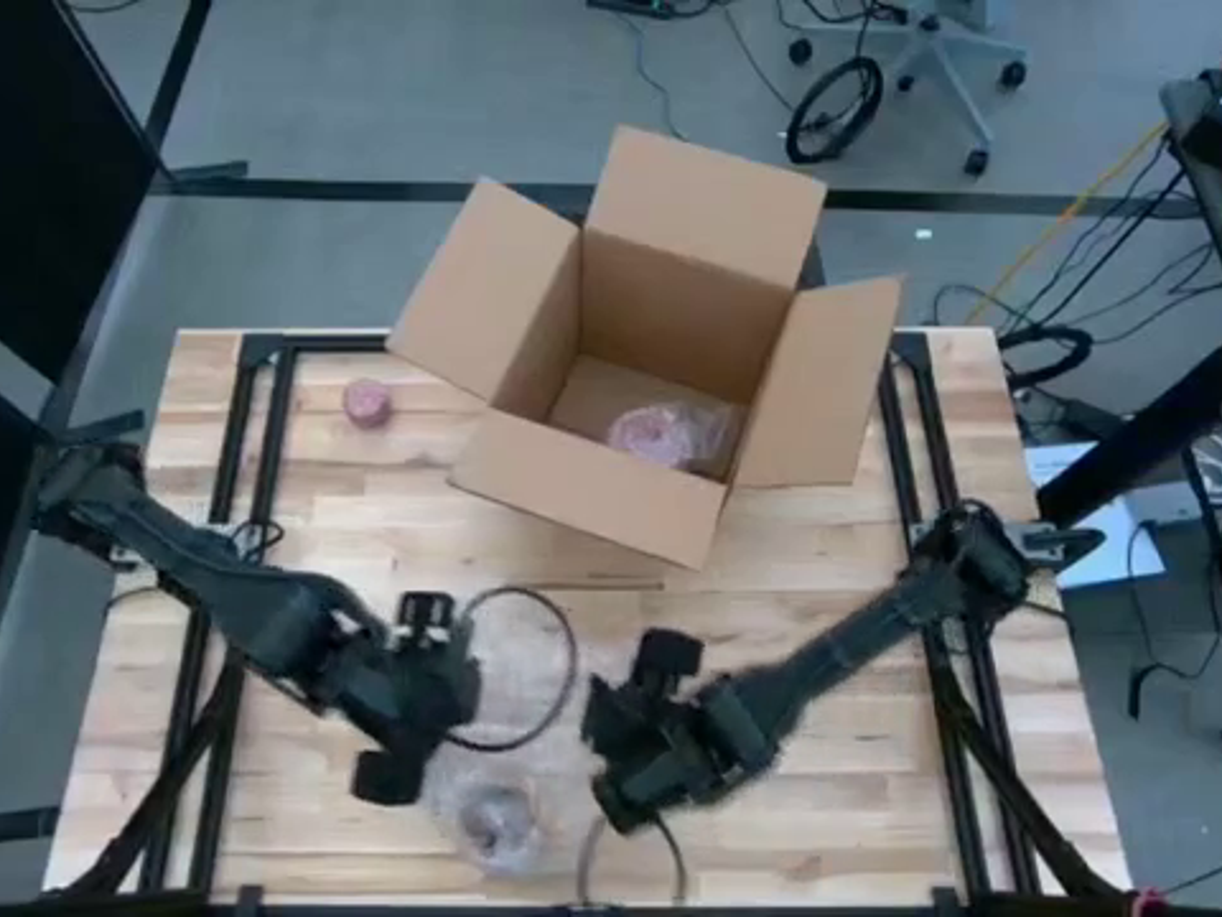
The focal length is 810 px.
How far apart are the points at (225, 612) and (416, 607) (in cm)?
20.0
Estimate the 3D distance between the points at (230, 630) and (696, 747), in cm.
36.7
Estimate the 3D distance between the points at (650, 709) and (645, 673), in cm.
5.4
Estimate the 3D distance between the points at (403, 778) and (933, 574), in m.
0.460
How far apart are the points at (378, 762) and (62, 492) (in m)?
0.344
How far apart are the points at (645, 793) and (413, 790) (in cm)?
20.1
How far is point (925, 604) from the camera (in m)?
0.619
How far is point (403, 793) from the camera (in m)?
0.679
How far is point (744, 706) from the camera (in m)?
0.621
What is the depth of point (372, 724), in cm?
58.7
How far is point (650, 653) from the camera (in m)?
0.790
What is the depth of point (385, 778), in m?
0.685
